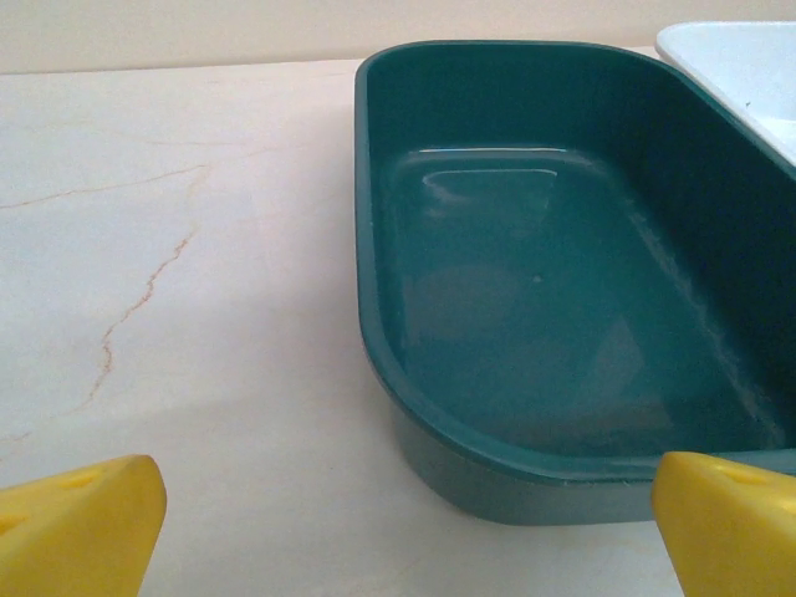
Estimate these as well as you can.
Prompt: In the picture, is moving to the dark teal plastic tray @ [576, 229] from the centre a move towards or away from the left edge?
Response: Away from.

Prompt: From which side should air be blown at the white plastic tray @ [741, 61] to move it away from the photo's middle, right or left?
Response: Left.

